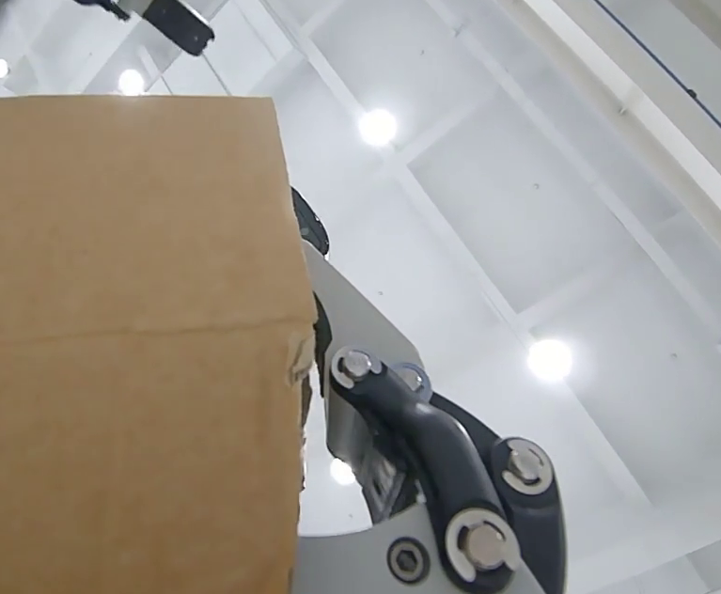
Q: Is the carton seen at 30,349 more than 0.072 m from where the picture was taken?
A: no
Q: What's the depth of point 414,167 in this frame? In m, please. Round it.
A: approximately 5.1 m
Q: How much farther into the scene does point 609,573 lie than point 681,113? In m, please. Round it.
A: approximately 1.3 m
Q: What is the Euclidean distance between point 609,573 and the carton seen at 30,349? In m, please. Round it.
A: approximately 6.3 m
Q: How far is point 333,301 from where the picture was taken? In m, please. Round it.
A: approximately 0.1 m
